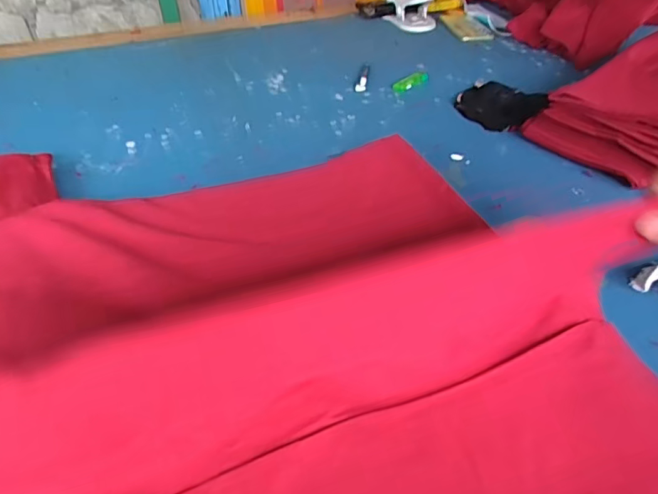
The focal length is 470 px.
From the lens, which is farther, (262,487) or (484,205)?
(484,205)

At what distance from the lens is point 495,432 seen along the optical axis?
332mm

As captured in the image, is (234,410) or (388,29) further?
(388,29)

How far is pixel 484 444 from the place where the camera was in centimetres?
32.4

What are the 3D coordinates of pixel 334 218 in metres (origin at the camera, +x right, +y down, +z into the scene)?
(0.007, -0.032, 0.529)

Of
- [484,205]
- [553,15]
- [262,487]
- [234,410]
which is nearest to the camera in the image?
[262,487]

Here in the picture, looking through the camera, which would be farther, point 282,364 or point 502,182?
point 502,182

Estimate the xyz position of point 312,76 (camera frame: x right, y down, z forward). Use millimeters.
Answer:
(-31, -317, 874)

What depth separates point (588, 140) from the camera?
2.033 feet

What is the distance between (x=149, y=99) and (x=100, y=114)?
0.273 ft

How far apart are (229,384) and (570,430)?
242 millimetres

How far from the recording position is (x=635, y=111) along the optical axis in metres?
0.584

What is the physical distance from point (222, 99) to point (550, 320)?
0.627 m

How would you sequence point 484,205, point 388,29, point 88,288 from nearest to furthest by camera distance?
point 88,288 → point 484,205 → point 388,29

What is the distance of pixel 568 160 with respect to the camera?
64.3 cm

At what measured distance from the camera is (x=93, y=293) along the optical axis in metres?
0.417

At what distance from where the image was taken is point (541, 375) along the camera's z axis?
0.359 m

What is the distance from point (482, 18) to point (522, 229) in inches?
32.93

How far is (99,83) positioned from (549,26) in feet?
2.832

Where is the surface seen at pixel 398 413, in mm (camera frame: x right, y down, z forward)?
(50, 119, 336)

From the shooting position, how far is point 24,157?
0.592 meters

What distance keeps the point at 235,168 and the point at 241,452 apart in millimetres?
411

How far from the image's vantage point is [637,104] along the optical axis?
0.603 metres
